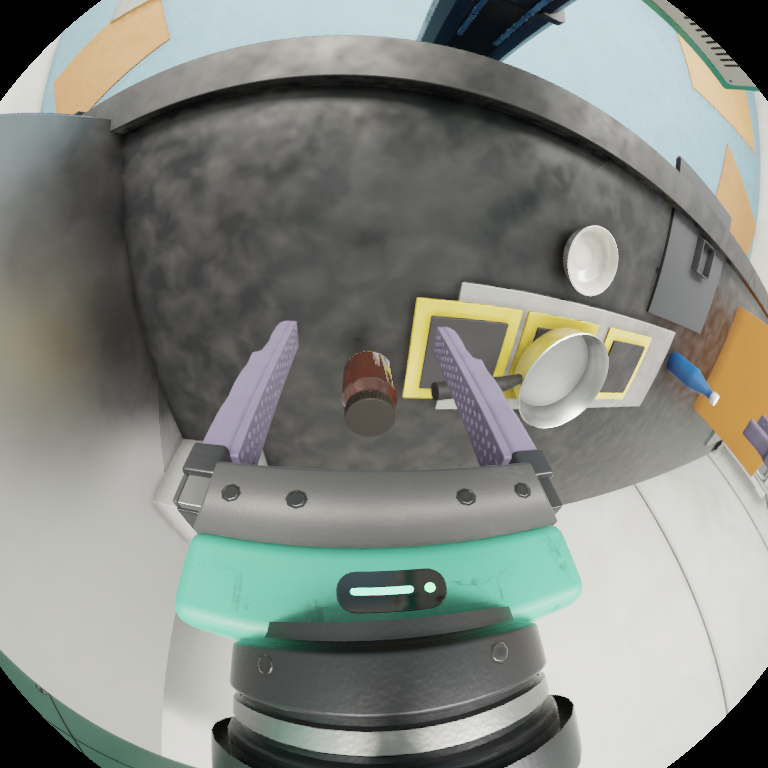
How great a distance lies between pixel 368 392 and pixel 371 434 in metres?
0.055

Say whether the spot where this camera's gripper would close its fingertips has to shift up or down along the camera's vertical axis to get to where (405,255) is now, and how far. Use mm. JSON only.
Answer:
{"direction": "up", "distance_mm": 122}

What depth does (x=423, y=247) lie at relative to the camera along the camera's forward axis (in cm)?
30.9

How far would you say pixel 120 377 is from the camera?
280 millimetres

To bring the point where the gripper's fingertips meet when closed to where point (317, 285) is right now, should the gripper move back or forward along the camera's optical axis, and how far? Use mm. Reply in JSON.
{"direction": "forward", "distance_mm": 161}

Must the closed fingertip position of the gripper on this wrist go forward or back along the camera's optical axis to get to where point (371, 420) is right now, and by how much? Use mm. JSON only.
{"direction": "forward", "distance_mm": 155}

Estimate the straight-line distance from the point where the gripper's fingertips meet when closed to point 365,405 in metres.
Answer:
0.152

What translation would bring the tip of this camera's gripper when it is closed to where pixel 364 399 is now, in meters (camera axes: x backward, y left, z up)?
(-0.138, 0.011, -0.045)

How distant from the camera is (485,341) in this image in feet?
1.202

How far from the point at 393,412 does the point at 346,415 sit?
52mm

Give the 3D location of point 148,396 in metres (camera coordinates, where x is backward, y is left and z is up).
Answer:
(-0.348, 0.373, -0.020)

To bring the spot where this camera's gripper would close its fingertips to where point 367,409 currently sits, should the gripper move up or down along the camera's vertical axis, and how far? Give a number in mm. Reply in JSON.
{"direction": "down", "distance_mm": 56}

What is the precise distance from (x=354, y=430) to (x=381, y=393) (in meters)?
0.055

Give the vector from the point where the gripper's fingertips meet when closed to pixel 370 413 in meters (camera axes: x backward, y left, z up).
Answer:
(-0.149, 0.005, -0.061)

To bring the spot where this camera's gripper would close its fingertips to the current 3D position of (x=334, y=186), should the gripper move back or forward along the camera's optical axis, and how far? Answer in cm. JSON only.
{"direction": "forward", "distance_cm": 9.5}

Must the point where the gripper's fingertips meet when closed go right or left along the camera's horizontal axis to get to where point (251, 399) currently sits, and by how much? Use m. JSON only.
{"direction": "left", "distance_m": 0.038}

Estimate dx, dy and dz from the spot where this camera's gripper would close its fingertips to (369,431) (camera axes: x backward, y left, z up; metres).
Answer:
(-0.165, 0.007, -0.083)

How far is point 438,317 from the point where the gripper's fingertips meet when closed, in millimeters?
201

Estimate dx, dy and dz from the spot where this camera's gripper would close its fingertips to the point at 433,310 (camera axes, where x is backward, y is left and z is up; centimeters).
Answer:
(-17.7, -7.1, 6.2)

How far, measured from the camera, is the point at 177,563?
0.361m
